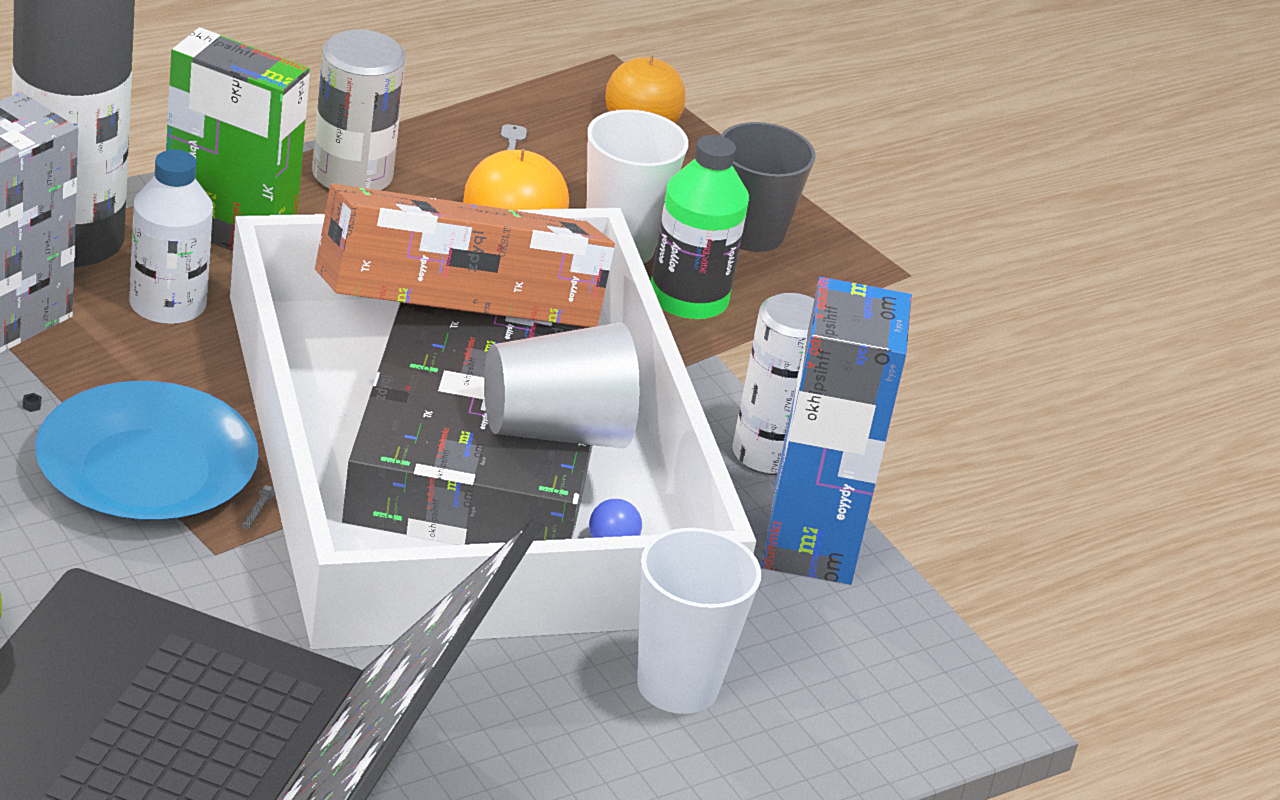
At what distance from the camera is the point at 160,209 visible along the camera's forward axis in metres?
2.253

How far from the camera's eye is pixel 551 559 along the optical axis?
2.045 metres

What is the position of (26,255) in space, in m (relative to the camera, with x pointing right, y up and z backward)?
(-0.445, 0.105, -2.218)

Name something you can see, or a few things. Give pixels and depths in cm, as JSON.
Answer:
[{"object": "can", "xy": [358, 110], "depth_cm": 242.2}, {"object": "box", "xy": [463, 256], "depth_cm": 222.6}]

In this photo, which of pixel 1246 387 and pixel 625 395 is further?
pixel 1246 387

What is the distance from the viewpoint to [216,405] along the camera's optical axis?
220.3cm

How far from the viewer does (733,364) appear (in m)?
3.940

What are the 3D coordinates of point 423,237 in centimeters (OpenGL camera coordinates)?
(-15.7, 11.8, -221.2)

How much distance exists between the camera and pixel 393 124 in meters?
2.450

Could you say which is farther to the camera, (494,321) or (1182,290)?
(1182,290)

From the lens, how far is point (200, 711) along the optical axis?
77.33 inches

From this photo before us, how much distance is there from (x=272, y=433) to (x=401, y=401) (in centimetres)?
9.4

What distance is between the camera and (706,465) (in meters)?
2.143

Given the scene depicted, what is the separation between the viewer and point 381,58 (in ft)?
7.930

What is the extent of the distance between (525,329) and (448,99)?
6.998 feet

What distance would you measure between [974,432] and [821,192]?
0.547 metres

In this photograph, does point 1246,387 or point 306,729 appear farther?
point 1246,387

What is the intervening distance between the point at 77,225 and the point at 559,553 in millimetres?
524
